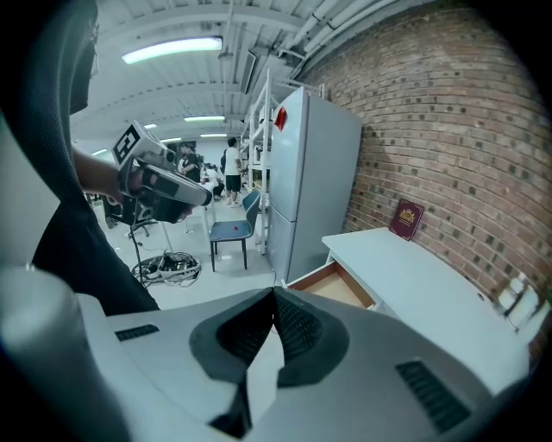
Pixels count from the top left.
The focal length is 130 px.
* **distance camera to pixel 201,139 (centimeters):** 405.2
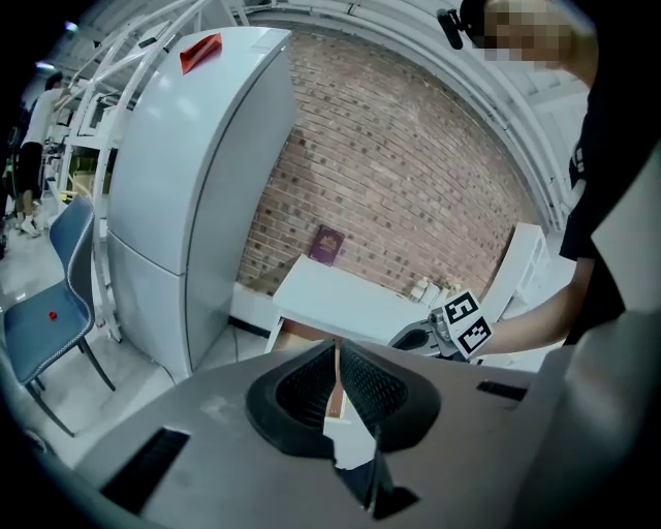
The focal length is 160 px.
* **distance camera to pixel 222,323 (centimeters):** 90.7
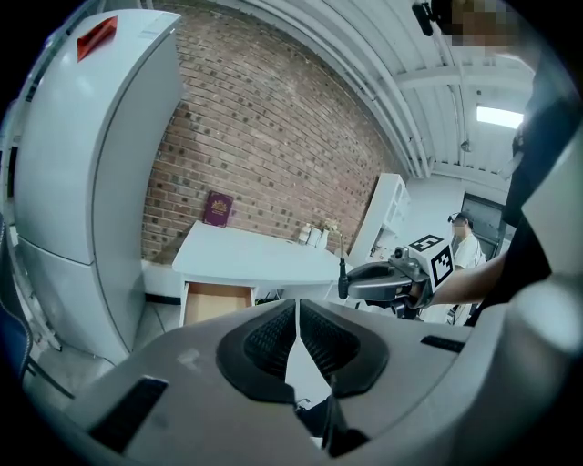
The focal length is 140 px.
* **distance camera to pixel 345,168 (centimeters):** 133.7
